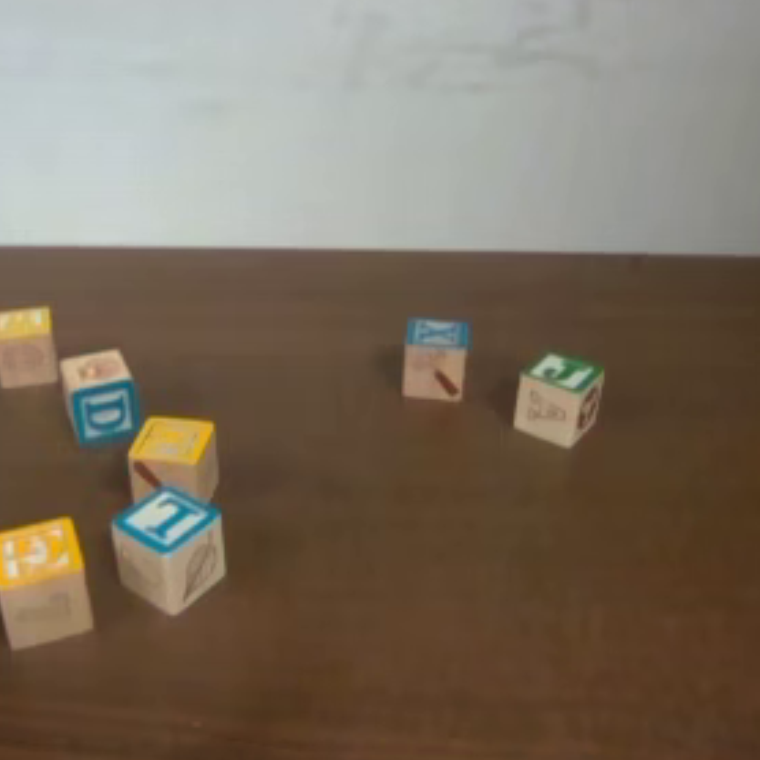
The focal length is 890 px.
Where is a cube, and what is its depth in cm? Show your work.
Position in the image: (168, 534)
Edge pixels: (123, 581), (220, 516)
Apparent size = sqrt((220 - 123)^2 + (581 - 516)^2) = 117 px
Physical size: about 4.6 cm
Distance = focal length * physical size / apparent size = 890 * 4.6 / 117 = 35.0 cm
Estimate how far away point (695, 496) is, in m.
0.391
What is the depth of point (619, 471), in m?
0.408
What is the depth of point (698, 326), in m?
0.533
